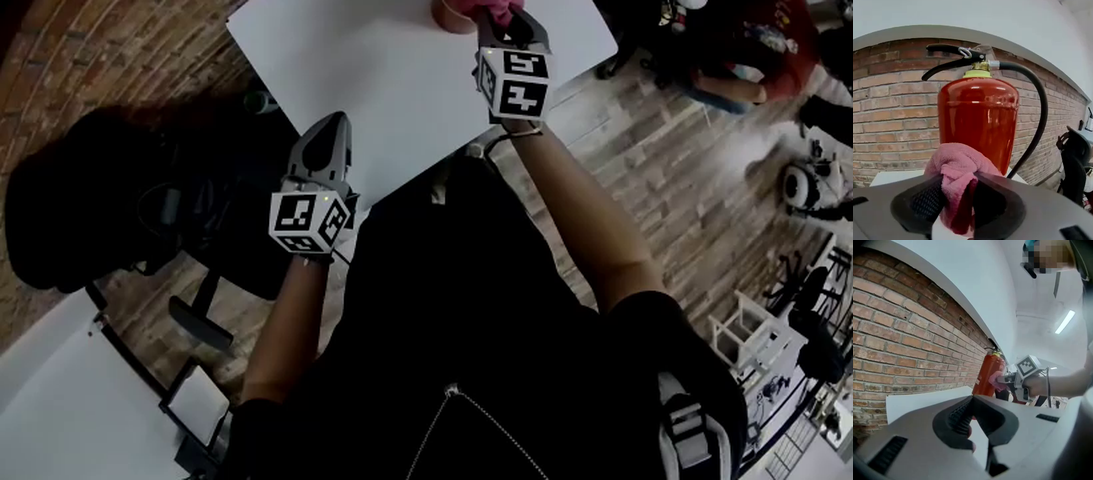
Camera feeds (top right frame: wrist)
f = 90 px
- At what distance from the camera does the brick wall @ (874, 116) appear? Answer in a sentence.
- In this image, the depth of the brick wall @ (874, 116) is roughly 32.7 centimeters.
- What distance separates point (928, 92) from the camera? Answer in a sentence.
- Point (928, 92) lies at roughly 41.7 centimeters from the camera.
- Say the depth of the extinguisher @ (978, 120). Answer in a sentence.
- Seen from the camera, the extinguisher @ (978, 120) lies at a depth of 12.8 centimeters.
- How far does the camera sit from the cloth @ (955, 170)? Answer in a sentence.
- From the lens, the cloth @ (955, 170) is about 8.7 centimeters away.
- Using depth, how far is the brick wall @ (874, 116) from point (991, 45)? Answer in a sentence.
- From the brick wall @ (874, 116) to point (991, 45) it is 70.8 centimeters.
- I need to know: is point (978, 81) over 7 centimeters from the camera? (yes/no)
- Yes.
